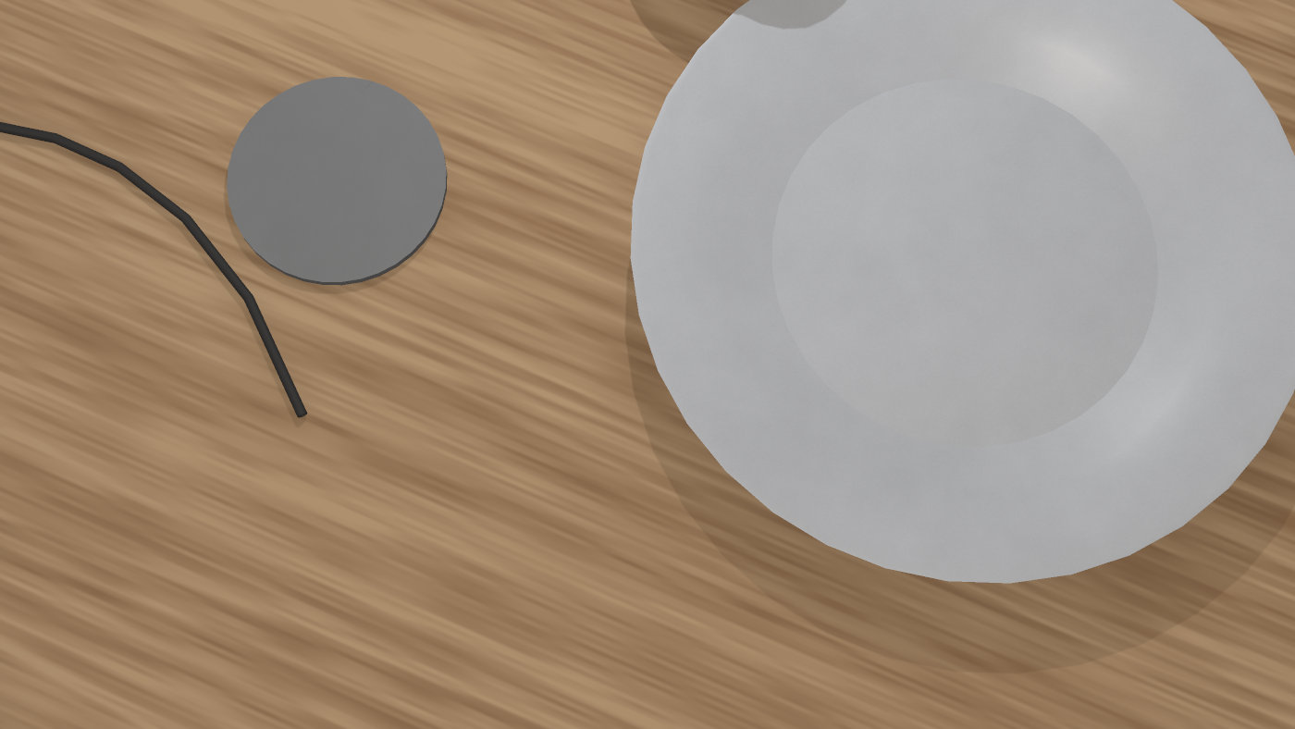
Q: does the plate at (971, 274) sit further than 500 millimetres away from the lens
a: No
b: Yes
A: b
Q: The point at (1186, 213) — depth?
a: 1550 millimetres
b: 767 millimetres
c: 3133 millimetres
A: b
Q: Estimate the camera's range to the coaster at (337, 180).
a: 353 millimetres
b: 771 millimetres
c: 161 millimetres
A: b
